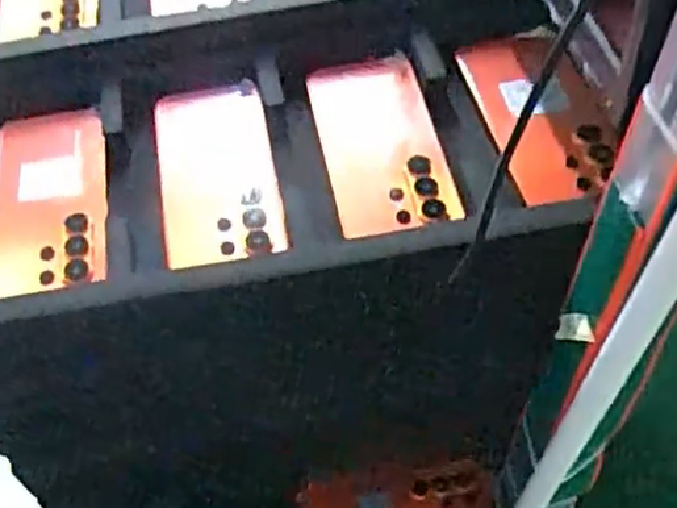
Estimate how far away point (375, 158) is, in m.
0.572
